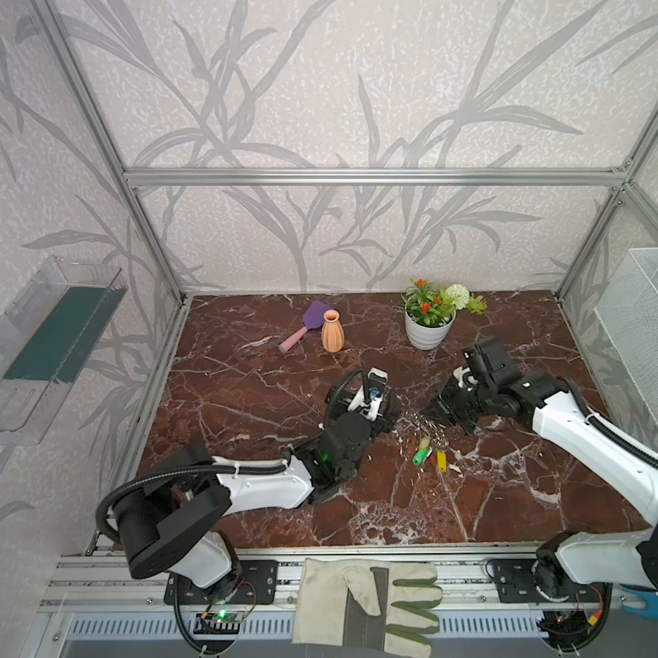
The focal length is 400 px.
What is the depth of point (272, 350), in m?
1.102
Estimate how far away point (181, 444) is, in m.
0.930
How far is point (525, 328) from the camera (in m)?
1.155
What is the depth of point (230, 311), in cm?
119.8
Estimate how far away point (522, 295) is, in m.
1.240
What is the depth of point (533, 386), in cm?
58.9
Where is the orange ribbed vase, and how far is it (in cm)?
(333, 336), 103.4 cm
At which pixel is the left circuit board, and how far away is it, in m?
(221, 619), 0.715 m
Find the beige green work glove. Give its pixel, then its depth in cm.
(350, 603), 72.2 cm
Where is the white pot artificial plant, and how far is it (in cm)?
(430, 311), 99.3 cm
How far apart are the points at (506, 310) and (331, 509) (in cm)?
75.3
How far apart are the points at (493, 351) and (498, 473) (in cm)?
38.4
